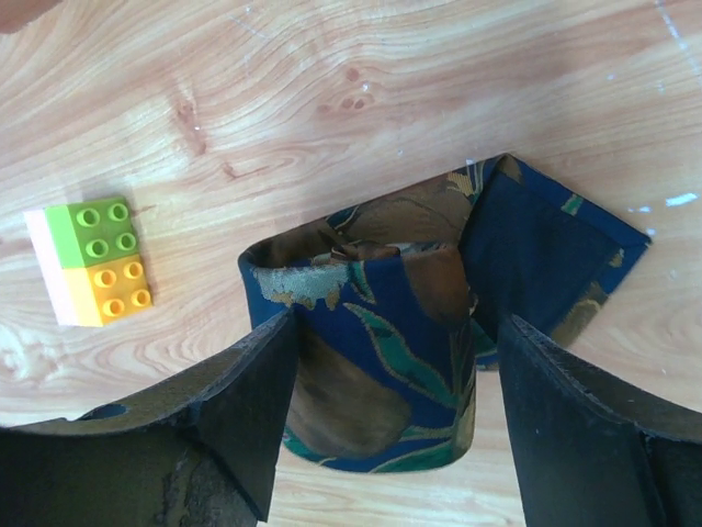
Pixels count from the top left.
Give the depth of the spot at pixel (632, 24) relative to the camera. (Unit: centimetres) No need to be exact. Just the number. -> 13
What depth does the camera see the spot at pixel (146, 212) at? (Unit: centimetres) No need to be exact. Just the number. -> 27
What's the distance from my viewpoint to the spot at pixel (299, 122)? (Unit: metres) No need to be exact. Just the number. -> 0.20
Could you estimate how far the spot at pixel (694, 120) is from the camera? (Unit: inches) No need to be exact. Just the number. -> 5
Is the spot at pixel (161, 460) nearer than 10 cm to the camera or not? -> Yes
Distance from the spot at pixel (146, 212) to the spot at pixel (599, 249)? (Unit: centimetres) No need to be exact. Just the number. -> 23
